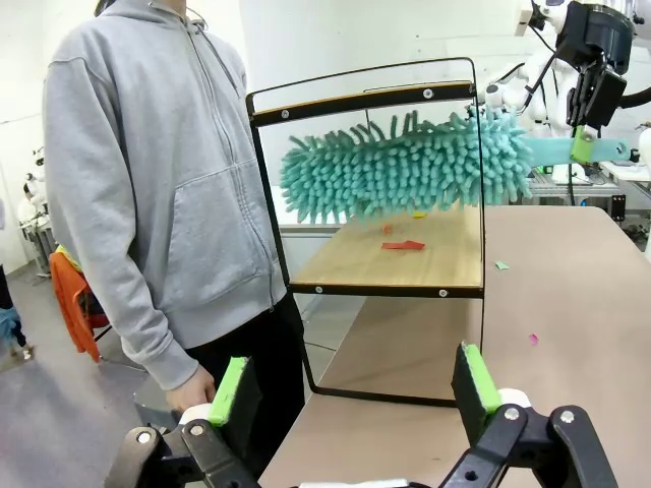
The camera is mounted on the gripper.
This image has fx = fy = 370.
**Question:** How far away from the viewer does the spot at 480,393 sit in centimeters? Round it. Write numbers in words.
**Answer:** Ten centimetres

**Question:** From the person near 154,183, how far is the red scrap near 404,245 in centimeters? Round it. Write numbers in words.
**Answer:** Thirty-five centimetres

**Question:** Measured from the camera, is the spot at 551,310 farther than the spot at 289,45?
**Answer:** No

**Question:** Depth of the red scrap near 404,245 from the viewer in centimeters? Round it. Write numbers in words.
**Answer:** Forty-three centimetres

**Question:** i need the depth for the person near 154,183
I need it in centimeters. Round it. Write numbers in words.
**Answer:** Forty-eight centimetres

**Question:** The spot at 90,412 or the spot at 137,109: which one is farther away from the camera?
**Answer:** The spot at 90,412

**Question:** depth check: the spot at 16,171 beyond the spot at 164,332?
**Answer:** Yes

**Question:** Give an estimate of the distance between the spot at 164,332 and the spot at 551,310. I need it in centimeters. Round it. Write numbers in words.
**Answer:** Fifty-nine centimetres

